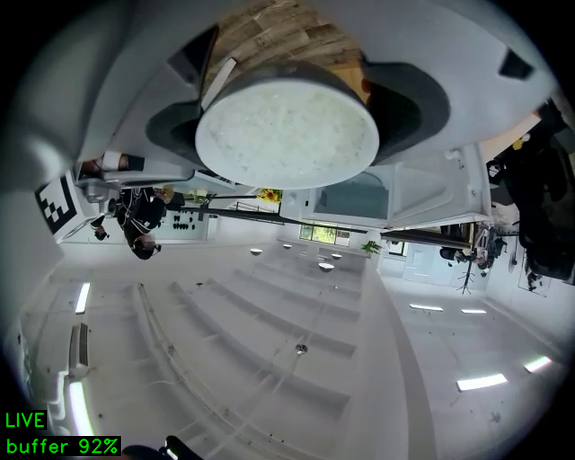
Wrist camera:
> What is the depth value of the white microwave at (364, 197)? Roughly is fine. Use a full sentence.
In camera coordinates, the white microwave at (364, 197) has a depth of 0.7m.
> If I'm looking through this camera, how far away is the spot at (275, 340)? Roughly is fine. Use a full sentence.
The distance between the lens and the spot at (275, 340) is 2.6m.
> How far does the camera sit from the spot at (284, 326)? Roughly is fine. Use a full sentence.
In camera coordinates, the spot at (284, 326) has a depth of 3.1m.
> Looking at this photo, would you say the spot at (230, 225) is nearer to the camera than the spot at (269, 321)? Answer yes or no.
no
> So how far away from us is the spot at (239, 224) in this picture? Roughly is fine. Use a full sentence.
The distance from the camera to the spot at (239, 224) comes out to 6.2m.
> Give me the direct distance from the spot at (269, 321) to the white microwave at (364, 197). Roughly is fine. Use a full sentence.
The real-world distance between the spot at (269, 321) and the white microwave at (364, 197) is approximately 3.9m.
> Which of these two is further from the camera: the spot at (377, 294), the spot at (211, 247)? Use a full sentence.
Of the pair the spot at (377, 294) and the spot at (211, 247), the one farther out is the spot at (211, 247).
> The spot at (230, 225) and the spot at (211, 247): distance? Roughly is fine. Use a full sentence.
Measured in 3D, the distance from the spot at (230, 225) to the spot at (211, 247) is 1.4m.
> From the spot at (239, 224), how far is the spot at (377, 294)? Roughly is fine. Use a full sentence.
The 3D distance between the spot at (239, 224) and the spot at (377, 294) comes to 5.9m.
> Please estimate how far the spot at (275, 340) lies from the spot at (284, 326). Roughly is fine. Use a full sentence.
The spot at (275, 340) and the spot at (284, 326) sit about 0.6m from each other.
